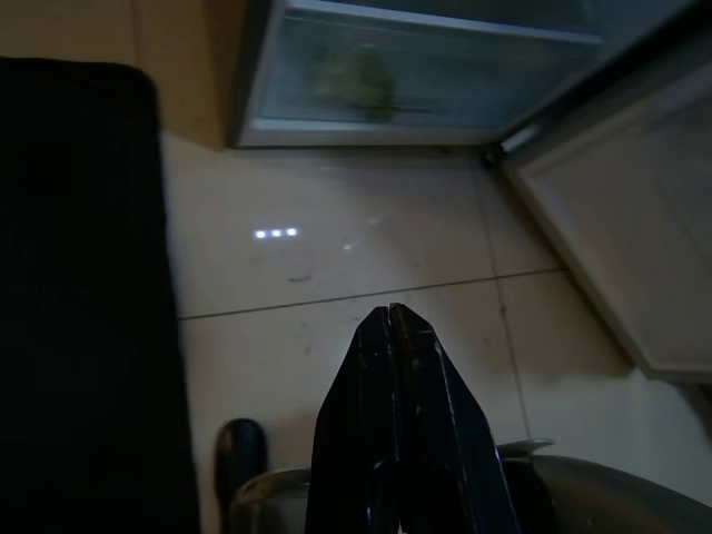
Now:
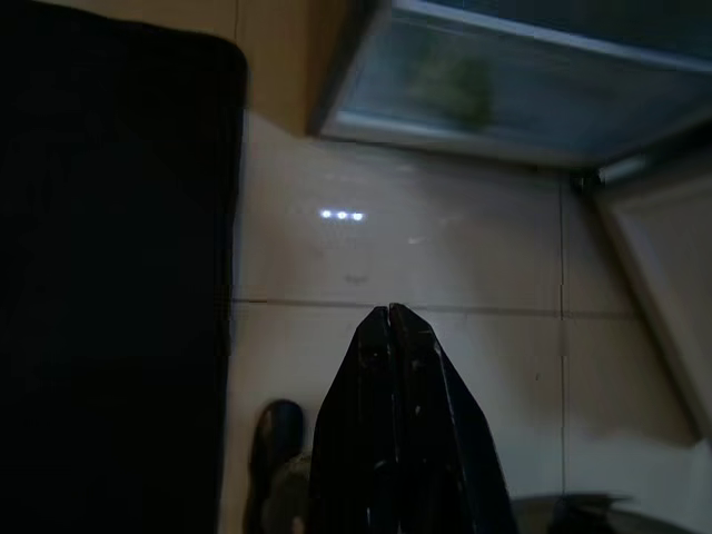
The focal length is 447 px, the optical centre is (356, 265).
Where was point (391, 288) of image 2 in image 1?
[334, 282]
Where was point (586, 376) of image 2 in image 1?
[528, 331]
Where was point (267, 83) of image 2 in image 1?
[178, 105]
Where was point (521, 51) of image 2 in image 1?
[408, 38]
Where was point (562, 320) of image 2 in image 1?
[497, 284]
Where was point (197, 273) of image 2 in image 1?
[139, 299]
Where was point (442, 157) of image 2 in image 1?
[359, 152]
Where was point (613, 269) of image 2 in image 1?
[532, 230]
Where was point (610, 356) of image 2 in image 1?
[545, 309]
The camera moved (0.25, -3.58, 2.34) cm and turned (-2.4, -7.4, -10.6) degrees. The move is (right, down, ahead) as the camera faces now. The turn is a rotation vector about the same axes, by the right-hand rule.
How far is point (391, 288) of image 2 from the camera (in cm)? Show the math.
Match in image 1: (334, 282)
Lens distortion: small
Corrected for the turn = (334, 282) rotated by (2.4, 7.4, 10.6) degrees = (390, 264)
Disparity in y = 264 - 288 = -24 px
Pixels from centre = 264 - 265 = -1 px
Depth = (focal length * move down - pixels from centre * move ahead) / disparity = (447 * (-3.58) - (-1) * 2.34) / (-24) = (-1600.26 - (-2.34)) / (-24) = -1597.92 / (-24) = 66.6 cm
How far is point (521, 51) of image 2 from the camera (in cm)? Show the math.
Match in image 1: (408, 38)
Lens distortion: small
Corrected for the turn = (408, 38) rotated by (2.4, 7.4, 10.6) degrees = (515, 26)
Disparity in y = 26 - 51 = -25 px
Pixels from centre = 26 - 265 = -239 px
Depth = (focal length * move down - pixels from centre * move ahead) / disparity = (447 * (-3.58) - (-239) * 2.34) / (-25) = (-1600.26 - (-559.26)) / (-25) = -1041 / (-25) = 41.6 cm
